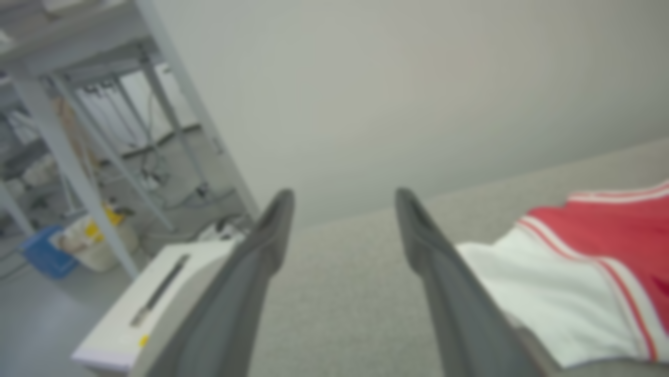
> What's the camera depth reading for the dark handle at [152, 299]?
58 cm
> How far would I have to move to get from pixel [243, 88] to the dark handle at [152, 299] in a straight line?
53 cm
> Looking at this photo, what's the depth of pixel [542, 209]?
25 cm
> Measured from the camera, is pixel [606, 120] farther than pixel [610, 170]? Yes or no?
yes
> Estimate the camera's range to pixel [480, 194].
32 cm
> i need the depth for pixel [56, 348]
75 cm
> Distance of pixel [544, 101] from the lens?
48 cm
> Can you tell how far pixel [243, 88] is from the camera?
46 cm
